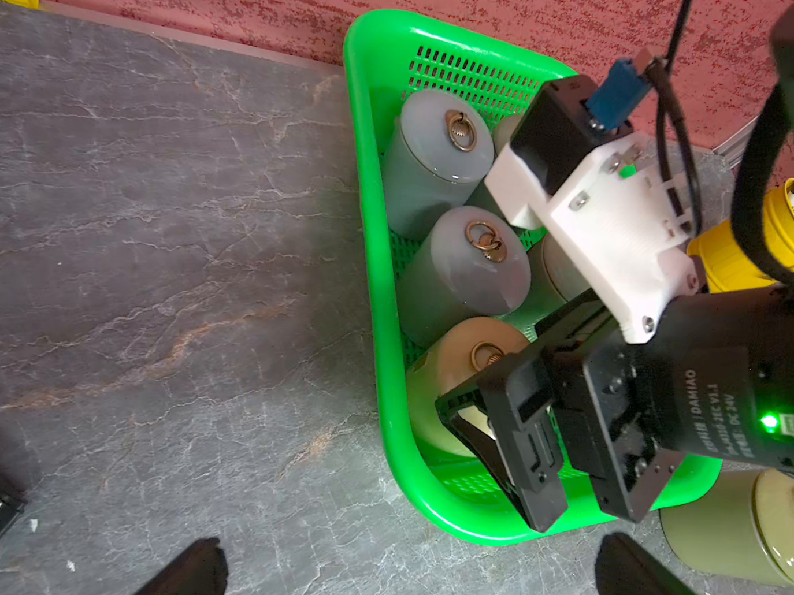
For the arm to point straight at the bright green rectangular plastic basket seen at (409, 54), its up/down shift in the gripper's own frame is 13.9 cm up.
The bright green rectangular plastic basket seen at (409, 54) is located 36.6 cm from the end effector's fingertips.
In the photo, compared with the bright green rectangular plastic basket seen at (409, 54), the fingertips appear lower.
